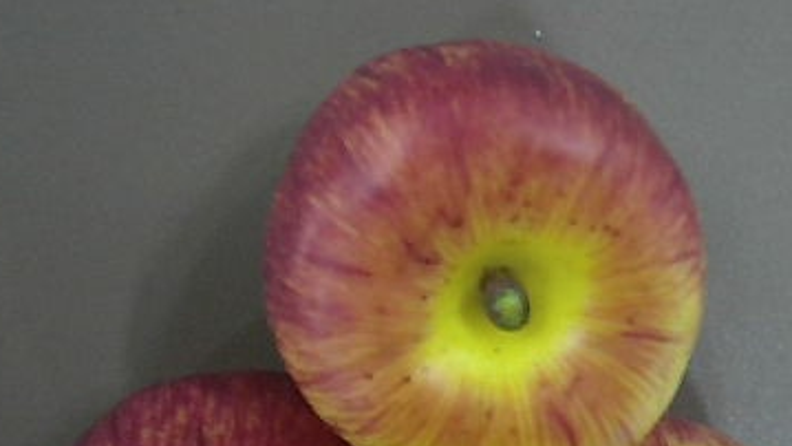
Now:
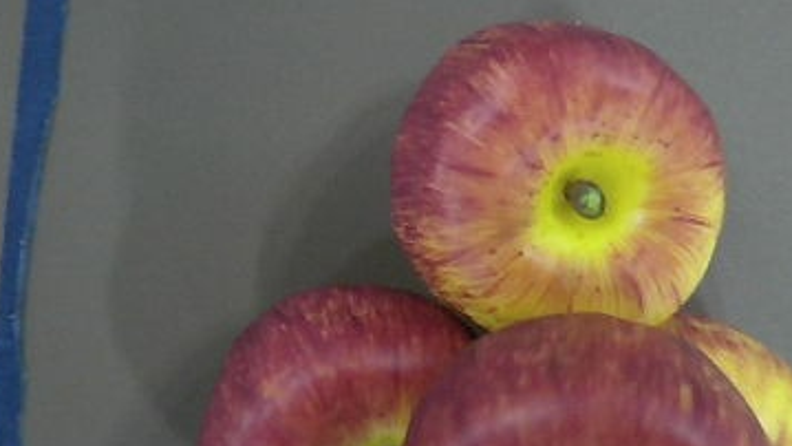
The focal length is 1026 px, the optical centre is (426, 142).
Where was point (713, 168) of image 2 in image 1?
moved
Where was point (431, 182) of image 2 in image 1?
moved
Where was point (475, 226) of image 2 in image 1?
moved
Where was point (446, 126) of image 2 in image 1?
moved
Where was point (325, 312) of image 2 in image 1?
moved
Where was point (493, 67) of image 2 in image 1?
moved
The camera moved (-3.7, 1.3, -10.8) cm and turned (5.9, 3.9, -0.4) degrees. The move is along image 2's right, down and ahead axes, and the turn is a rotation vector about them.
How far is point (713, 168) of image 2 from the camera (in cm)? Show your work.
Match in image 1: it moved, so can't triangulate
Depth by eye ≈ 22.3 cm
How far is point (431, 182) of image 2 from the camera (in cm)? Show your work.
Match in image 1: it moved, so can't triangulate
Depth by eye ≈ 21.9 cm
